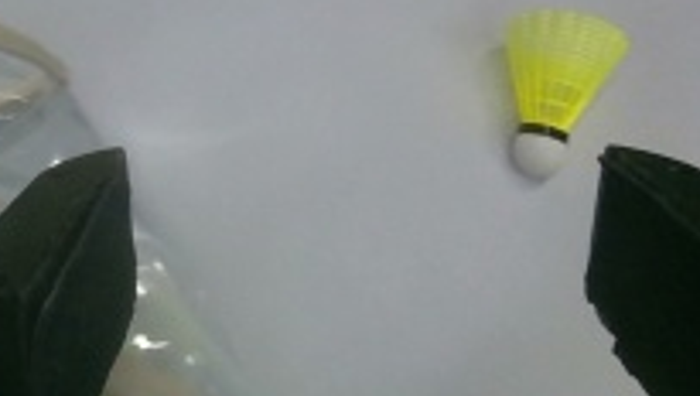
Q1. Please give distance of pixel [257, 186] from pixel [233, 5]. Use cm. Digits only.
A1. 10.0

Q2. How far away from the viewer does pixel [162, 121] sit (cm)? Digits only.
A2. 33.8

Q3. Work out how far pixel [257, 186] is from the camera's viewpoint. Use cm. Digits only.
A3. 34.5

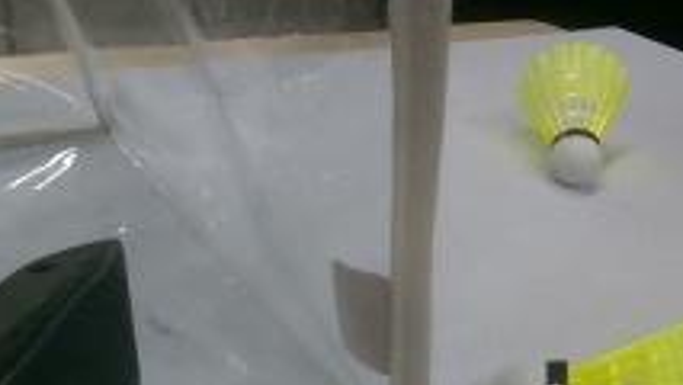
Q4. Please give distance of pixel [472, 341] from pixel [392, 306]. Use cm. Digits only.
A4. 8.4

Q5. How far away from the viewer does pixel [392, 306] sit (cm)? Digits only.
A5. 16.8

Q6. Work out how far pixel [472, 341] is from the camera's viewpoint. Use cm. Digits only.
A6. 24.1

